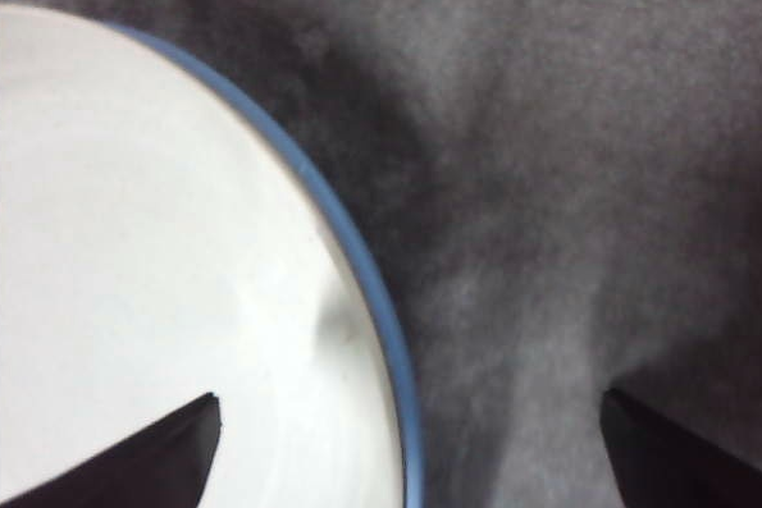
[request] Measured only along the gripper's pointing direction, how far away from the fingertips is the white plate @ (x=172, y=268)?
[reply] The white plate @ (x=172, y=268) is 40 millimeters ahead.
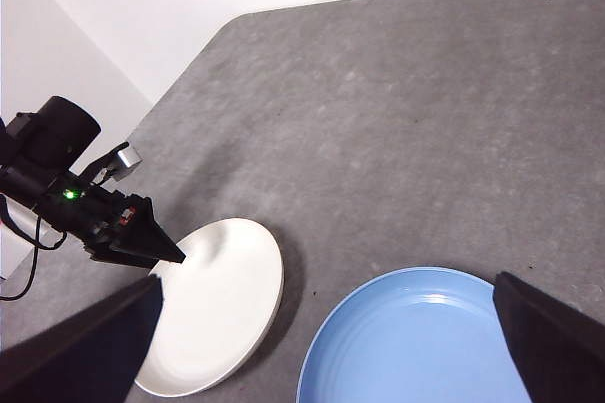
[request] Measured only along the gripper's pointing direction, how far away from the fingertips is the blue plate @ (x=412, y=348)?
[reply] The blue plate @ (x=412, y=348) is 198 millimeters ahead.
